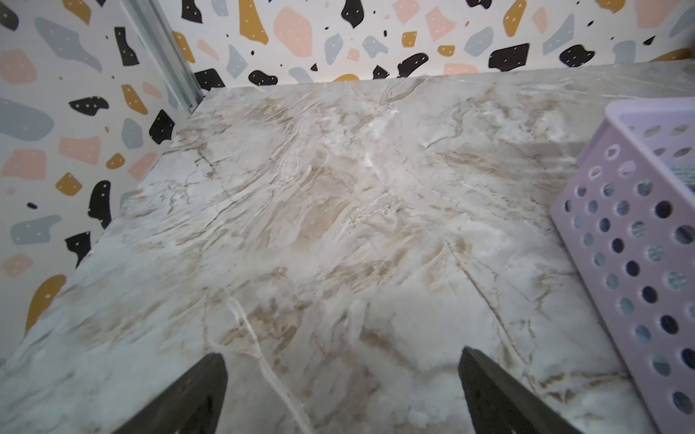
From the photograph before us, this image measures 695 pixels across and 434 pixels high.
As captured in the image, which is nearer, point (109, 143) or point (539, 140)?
point (539, 140)

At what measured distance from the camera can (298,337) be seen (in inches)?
6.47

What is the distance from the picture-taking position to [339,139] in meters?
0.291

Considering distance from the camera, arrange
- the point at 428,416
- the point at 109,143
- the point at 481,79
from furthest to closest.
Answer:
the point at 481,79, the point at 109,143, the point at 428,416

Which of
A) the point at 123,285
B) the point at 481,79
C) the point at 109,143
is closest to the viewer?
the point at 123,285

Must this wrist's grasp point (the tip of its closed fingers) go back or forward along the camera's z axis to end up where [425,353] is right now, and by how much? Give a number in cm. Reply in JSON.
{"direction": "forward", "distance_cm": 5.7}

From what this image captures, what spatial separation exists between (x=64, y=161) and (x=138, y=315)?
0.197 m

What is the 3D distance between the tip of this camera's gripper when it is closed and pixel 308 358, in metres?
0.073

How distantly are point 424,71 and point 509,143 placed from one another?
0.672 feet

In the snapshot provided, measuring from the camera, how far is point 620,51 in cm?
36.6

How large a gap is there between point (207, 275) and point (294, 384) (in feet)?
0.354

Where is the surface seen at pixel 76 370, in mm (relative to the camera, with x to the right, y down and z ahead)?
(-180, 94, 162)

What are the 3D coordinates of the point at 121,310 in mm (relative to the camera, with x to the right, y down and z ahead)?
(-171, 64, 186)

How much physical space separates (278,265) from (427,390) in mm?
130

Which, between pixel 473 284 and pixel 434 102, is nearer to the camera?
pixel 473 284

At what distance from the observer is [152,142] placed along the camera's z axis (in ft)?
1.149

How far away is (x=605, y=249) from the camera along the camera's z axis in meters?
0.149

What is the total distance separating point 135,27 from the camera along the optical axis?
32.8cm

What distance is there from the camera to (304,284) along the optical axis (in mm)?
186

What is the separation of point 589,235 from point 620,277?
0.107 feet

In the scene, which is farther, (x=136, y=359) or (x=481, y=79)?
(x=481, y=79)

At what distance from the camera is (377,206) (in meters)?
0.224

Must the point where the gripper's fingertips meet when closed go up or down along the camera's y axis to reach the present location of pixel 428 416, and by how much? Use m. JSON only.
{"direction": "down", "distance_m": 0.051}

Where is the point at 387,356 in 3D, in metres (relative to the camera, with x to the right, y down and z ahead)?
(0.027, 0.080, 0.153)

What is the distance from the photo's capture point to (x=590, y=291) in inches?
6.36

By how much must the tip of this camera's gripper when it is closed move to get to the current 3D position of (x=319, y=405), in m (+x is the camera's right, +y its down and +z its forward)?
(-0.015, 0.050, 0.046)

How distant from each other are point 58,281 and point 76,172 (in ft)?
0.352
